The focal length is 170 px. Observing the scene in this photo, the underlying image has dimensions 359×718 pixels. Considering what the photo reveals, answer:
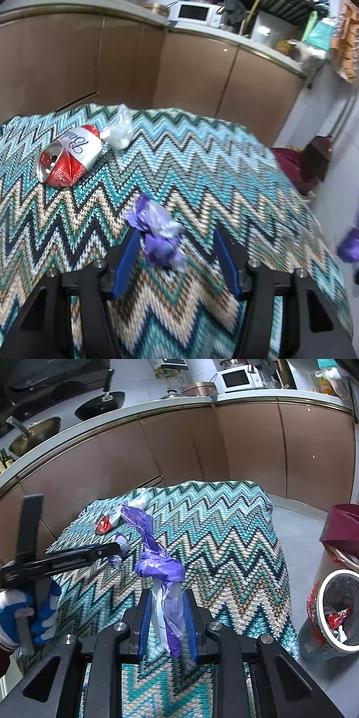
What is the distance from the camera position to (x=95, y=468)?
58.2cm

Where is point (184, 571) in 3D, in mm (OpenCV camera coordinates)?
(4, 24, 125)

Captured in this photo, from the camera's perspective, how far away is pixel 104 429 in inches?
21.22

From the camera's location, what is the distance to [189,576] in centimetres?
22.5

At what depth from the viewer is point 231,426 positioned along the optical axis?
924 mm

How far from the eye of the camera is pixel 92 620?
20.3 cm

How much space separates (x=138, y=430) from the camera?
25.38 inches

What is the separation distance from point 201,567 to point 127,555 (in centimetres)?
14.2

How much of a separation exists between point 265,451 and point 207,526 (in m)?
0.931

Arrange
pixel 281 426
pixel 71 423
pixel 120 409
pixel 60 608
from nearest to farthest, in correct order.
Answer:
pixel 60 608
pixel 120 409
pixel 281 426
pixel 71 423

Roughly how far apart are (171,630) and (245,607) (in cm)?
10.2

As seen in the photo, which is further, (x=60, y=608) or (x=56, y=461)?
(x=56, y=461)

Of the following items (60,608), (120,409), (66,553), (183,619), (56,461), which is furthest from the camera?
(120,409)

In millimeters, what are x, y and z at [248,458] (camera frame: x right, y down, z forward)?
(480, -550, 1002)

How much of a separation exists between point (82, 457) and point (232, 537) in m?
0.613

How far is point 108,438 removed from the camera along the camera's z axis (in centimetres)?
57.0

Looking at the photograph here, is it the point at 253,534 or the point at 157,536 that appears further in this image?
the point at 157,536

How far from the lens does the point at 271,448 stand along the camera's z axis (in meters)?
0.835

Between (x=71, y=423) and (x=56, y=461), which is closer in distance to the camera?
(x=56, y=461)

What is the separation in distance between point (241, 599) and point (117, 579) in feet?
0.623

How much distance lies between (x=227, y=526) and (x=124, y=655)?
0.255 m

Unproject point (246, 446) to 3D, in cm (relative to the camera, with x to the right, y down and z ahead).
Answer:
(45.2, -62.1, 95.3)

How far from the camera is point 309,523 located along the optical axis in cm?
86.2
